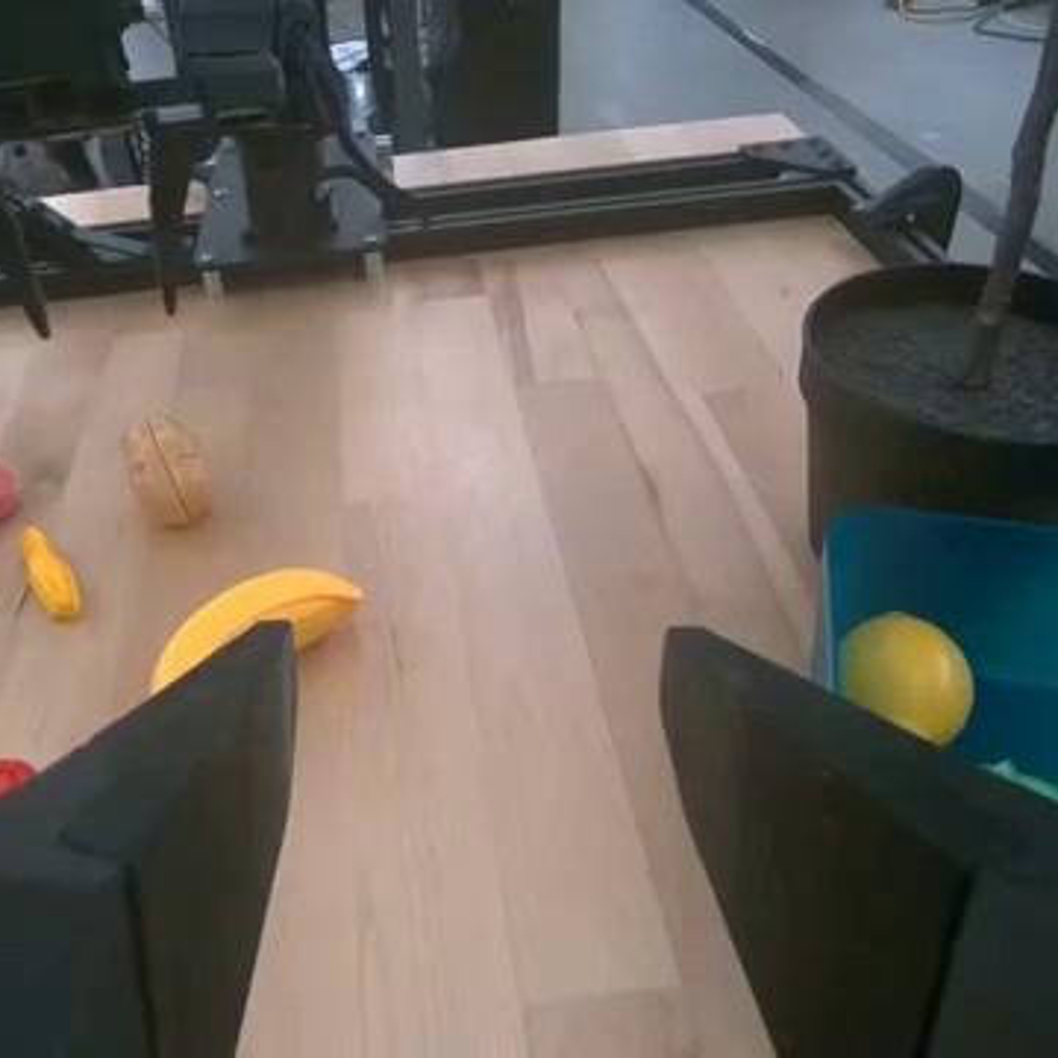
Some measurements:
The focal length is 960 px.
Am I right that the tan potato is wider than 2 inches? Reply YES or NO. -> NO.
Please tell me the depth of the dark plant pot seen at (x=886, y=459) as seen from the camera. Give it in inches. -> 12.7
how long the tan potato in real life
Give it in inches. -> 2.1
